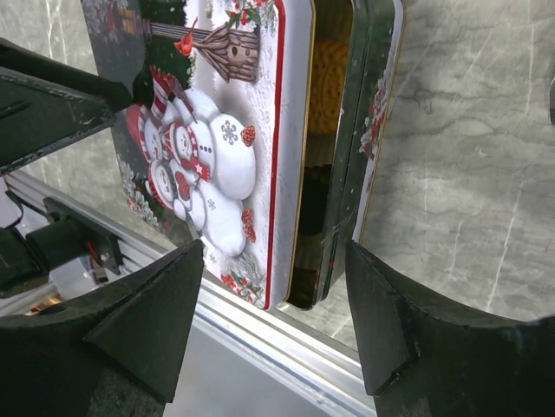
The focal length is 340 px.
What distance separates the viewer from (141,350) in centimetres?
8.8

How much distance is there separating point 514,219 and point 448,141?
0.166ft

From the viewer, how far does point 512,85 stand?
147 millimetres

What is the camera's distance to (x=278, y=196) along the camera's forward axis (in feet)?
0.520

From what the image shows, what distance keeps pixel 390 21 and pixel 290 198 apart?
8.8cm

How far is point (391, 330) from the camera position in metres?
0.081

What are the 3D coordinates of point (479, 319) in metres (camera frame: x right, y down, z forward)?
(0.038, 0.022, 0.066)

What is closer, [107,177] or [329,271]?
[329,271]

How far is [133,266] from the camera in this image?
1.544ft

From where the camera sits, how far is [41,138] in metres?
0.156

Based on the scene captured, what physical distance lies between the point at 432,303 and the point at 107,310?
0.244 feet

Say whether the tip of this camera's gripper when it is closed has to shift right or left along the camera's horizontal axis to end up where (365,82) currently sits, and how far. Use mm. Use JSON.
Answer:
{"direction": "right", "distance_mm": 40}

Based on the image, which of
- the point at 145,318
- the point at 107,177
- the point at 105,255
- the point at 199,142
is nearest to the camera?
the point at 145,318

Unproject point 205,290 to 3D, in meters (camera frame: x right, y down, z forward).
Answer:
(-0.086, 0.093, 0.376)

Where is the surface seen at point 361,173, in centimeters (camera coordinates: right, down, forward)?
(4.1, -1.8, 18.0)

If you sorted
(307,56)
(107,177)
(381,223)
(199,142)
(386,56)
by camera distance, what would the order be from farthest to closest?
(107,177), (381,223), (199,142), (386,56), (307,56)

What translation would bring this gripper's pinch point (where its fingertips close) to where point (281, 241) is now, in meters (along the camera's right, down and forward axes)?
(0.004, -0.001, 0.023)

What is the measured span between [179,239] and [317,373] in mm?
187

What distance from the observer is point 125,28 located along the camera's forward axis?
0.610ft

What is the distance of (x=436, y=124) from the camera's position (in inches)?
6.76

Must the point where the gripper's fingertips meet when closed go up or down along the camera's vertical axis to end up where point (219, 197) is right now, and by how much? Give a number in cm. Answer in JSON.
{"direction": "up", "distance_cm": 2.3}

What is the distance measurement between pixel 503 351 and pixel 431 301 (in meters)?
0.037

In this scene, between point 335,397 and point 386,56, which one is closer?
point 386,56

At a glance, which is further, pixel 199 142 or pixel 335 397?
pixel 335 397

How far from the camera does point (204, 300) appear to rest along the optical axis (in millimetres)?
388

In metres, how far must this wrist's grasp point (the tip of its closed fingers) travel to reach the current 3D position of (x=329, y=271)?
0.055

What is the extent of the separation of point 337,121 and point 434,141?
6.6 centimetres
